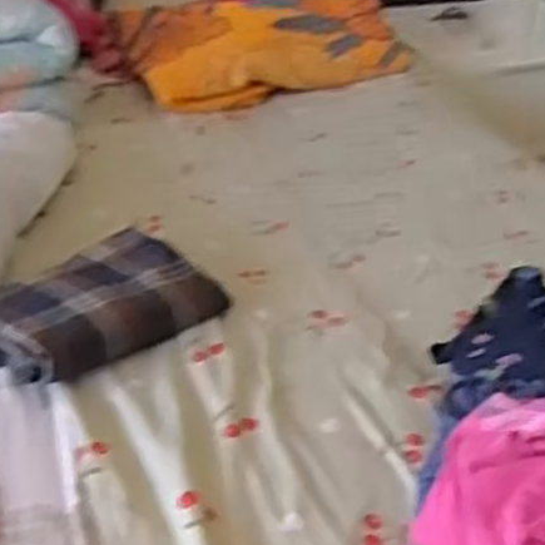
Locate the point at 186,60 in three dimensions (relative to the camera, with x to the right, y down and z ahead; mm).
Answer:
(-148, -359, 1744)

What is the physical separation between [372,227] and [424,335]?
0.825 ft

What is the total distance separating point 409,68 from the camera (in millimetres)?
1962

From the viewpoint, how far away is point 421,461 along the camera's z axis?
92.3 centimetres

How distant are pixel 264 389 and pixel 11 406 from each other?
25.6 cm

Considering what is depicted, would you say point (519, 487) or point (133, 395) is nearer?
point (519, 487)

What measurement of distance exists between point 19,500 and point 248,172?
0.778 meters

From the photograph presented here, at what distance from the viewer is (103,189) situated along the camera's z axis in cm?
142.2

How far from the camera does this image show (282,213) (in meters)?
1.413

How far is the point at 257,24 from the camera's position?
185.0cm

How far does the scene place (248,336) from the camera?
1.102 m

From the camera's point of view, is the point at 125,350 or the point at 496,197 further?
the point at 496,197

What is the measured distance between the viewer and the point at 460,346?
39.39 inches

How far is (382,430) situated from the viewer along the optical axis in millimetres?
964

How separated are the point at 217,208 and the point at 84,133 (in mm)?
323

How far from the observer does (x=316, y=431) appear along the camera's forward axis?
3.146ft

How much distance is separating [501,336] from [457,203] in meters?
0.478

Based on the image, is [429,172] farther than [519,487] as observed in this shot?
Yes

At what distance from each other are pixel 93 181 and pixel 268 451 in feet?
2.147

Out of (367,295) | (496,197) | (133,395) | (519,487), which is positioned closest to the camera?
(519,487)

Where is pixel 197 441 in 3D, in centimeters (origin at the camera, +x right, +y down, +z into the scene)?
(-7.2, 16.1, 92.4)

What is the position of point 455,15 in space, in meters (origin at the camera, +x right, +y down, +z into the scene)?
(0.423, -0.588, 2.361)

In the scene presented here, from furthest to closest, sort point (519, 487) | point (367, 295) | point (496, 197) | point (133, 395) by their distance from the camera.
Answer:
point (496, 197) → point (367, 295) → point (133, 395) → point (519, 487)
